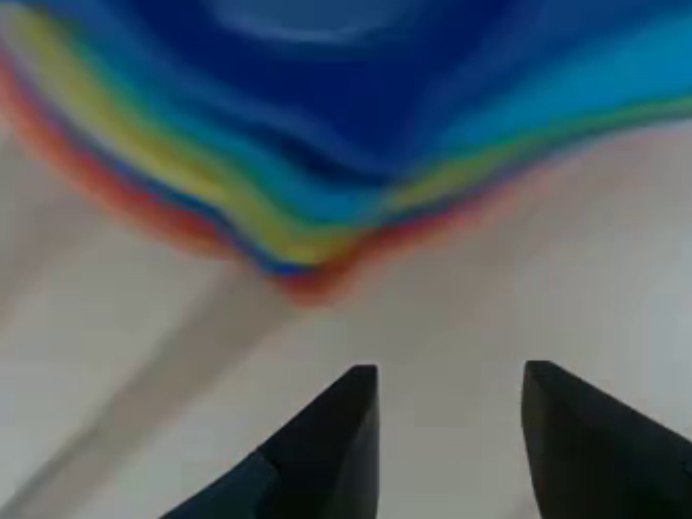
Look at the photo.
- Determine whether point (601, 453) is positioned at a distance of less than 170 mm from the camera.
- Yes
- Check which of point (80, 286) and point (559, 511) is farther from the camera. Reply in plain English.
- When point (80, 286) and point (559, 511) are compared by camera distance, the farther is point (80, 286).
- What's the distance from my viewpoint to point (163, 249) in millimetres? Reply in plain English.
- Point (163, 249) sits 137 mm from the camera.
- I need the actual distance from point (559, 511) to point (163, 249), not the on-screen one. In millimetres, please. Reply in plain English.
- From point (559, 511) to point (163, 249) it is 89 mm.
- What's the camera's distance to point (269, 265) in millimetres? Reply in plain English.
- Point (269, 265) sits 139 mm from the camera.
